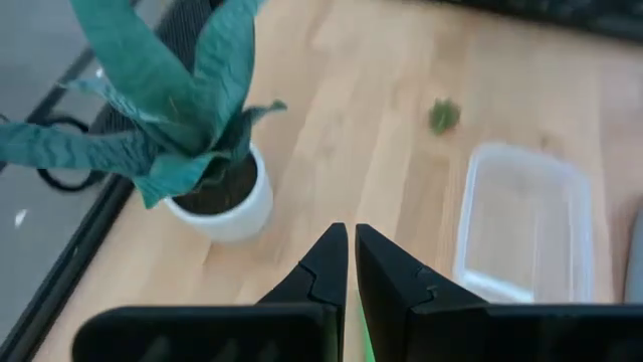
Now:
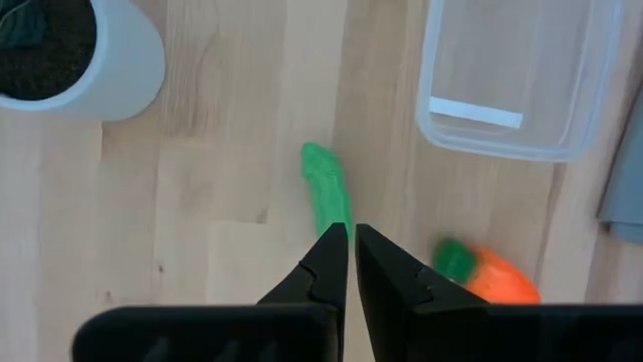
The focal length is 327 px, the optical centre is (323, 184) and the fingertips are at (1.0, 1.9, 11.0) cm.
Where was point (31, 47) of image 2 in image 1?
[209, 186]
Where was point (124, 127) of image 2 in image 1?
[225, 248]
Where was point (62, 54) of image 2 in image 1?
[225, 193]
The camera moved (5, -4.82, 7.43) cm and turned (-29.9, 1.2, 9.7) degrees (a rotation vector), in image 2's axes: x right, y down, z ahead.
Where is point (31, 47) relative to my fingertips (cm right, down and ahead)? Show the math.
In image 1: (209, 186)
Lens distortion: small
Without the rotation = (209, 186) rotated by (29.9, -1.2, -9.7) degrees = (172, 23)
Disparity in x = 172 - 31 = 141 px
Pixels from centre = 172 - 323 = -151 px
Depth = (focal length * move right - pixels from centre * move ahead) / disparity = (327 * 5 - (-151) * 7.43) / 141 = (1635 - (-1121.93)) / 141 = 2756.93 / 141 = 19.6 cm
Right of the camera ~ -17.8 cm
Down from the camera ~ -8.3 cm
From the fingertips = (right, down, depth) - fingertips = (-17.8, -8.3, 19.6) - (1.0, 1.9, 11.0) = (-18.8, -10.2, 8.6) cm
Between the fingers? no
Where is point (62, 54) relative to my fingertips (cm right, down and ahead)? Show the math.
In image 1: (225, 193)
Lens distortion: small
Without the rotation = (225, 193) rotated by (29.9, -1.2, -9.7) degrees = (193, 29)
Disparity in x = 193 - 62 = 131 px
Pixels from centre = 193 - 323 = -130 px
Depth = (focal length * move right - pixels from centre * move ahead) / disparity = (327 * 5 - (-130) * 7.43) / 131 = (1635 - (-965.9)) / 131 = 2600.9 / 131 = 19.9 cm
Right of the camera ~ -16.2 cm
Down from the camera ~ -8.0 cm
From the fingertips = (right, down, depth) - fingertips = (-16.2, -8.0, 19.9) - (1.0, 1.9, 11.0) = (-17.2, -9.9, 8.9) cm
Between the fingers? no
